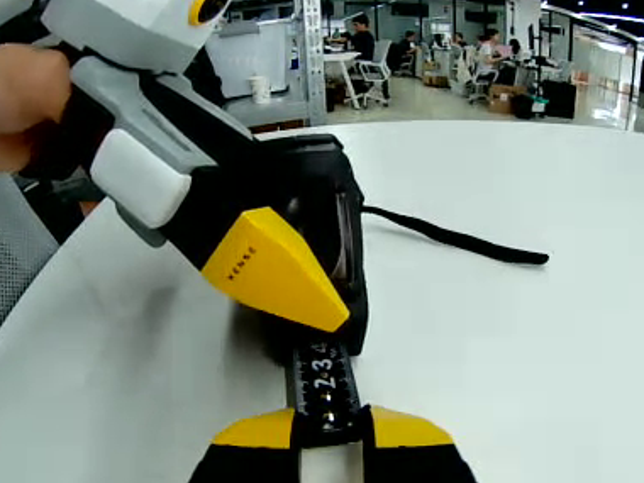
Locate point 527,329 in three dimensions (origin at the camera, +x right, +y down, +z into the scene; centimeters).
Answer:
(10.4, 4.5, 15.7)

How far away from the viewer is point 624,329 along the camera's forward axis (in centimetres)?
14.1

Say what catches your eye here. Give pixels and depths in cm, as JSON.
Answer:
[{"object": "blade", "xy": [326, 375], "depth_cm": 13.0}, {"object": "case", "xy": [305, 231], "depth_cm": 13.1}]

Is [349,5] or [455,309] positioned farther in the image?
[349,5]

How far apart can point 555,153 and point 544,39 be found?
5.828m

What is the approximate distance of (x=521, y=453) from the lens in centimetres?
10.3

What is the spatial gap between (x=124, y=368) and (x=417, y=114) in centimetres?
395.3

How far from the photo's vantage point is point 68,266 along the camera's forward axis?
0.784 ft

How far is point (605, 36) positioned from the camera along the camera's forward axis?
3.807 metres

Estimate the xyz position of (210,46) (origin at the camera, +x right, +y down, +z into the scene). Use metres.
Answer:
(-0.359, -0.619, 0.982)

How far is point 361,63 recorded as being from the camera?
3793 mm

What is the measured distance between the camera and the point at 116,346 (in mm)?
167

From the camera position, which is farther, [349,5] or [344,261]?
[349,5]

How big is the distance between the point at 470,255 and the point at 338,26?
5.762 m

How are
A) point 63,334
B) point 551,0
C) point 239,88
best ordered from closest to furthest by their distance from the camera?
point 63,334 → point 239,88 → point 551,0

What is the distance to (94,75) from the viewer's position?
104mm

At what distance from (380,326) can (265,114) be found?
860 mm

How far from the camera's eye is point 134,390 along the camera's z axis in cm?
14.3
